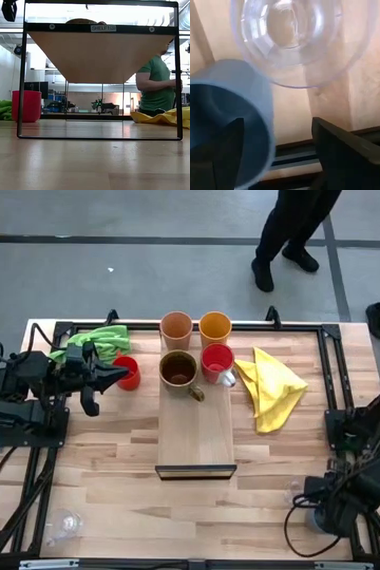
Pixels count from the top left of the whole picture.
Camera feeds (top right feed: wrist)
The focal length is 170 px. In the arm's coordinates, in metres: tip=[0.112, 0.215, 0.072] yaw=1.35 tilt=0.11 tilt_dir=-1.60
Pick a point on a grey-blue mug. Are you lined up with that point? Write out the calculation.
Grey-blue mug: pixel (210, 119)
Spot straight below the gripper: (282, 85)
Error right in the picture ≈ -0.074 m
Error up in the picture ≈ -0.035 m
Picture right, in the arm's axes = (cos(yaw), sin(yaw)) = (cos(1.35), sin(1.35)) = (0.219, 0.976)
Picture up, in the arm's axes = (-sin(yaw), cos(yaw)) = (-0.976, 0.219)
Move = error right · picture right + error up · picture up = -0.074 · (0.219, 0.976) + (-0.035) · (-0.976, 0.219) = (0.018, -0.080) m
New position = tip + move = (0.112, 0.215) + (0.018, -0.080) = (0.130, 0.135) m
Distance to move = √(0.018² + (-0.080)²) = 0.082 m
Lined up (within 0.02 m)? 0.082 ≥ 0.02, so no
